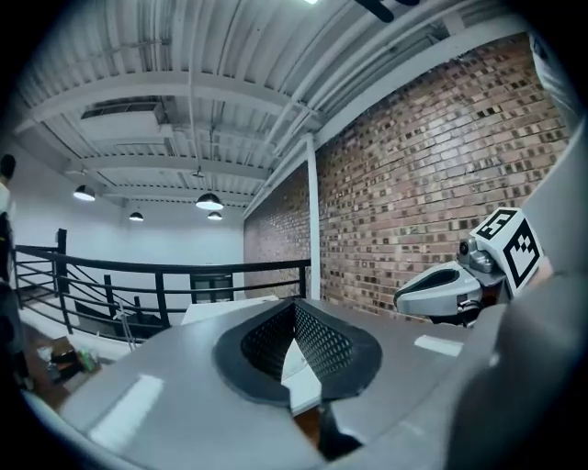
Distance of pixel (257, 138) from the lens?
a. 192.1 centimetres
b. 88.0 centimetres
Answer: a. 192.1 centimetres
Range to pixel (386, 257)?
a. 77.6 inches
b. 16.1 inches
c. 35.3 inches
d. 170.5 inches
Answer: c. 35.3 inches
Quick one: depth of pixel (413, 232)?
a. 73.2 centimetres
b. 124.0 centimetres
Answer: a. 73.2 centimetres
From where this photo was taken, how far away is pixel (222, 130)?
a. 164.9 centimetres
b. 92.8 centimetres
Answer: a. 164.9 centimetres
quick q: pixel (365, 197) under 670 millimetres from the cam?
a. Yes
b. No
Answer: b. No
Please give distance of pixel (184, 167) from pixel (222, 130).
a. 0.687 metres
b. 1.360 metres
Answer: b. 1.360 metres
